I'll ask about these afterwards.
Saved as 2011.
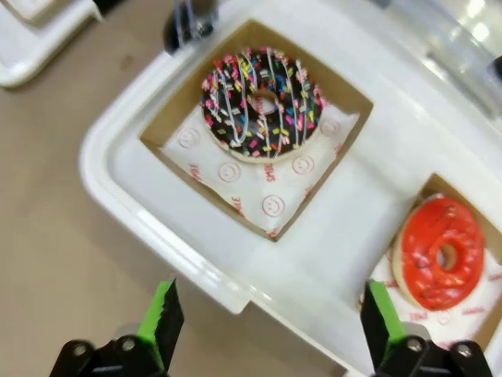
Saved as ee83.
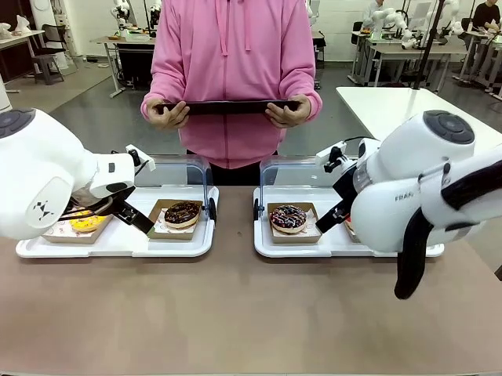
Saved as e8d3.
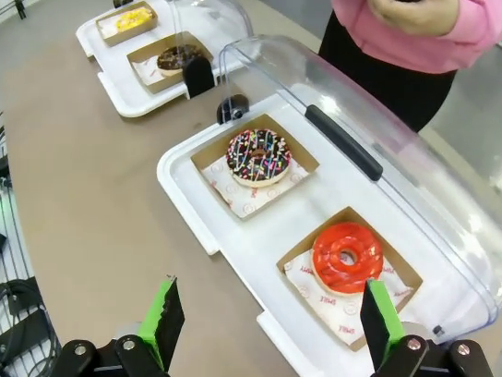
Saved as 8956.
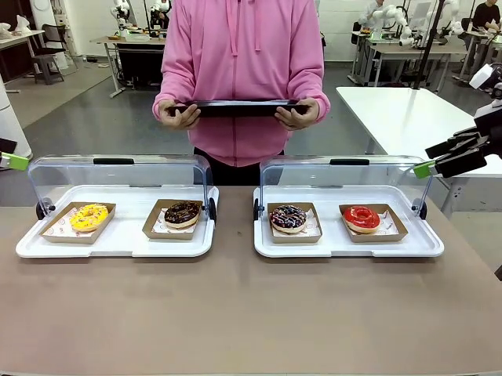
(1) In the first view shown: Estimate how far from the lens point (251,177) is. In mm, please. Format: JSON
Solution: {"estimate_mm": 267}
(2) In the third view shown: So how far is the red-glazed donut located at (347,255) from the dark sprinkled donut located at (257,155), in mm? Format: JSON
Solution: {"estimate_mm": 189}
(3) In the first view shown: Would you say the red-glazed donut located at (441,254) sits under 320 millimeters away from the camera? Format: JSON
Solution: {"estimate": true}
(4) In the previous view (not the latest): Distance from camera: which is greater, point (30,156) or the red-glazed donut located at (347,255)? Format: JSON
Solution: {"estimate": "point (30,156)"}
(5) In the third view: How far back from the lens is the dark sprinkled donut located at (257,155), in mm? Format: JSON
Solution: {"estimate_mm": 482}
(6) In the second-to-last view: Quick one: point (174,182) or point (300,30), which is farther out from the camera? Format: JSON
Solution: {"estimate": "point (300,30)"}
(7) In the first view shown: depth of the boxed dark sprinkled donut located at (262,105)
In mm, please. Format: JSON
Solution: {"estimate_mm": 256}
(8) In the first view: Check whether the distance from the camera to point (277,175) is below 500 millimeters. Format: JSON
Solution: {"estimate": true}
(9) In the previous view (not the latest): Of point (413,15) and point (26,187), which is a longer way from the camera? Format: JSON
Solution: {"estimate": "point (26,187)"}
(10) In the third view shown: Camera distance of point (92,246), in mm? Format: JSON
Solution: {"estimate_mm": 454}
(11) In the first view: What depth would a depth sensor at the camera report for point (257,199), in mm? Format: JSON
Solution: {"estimate_mm": 262}
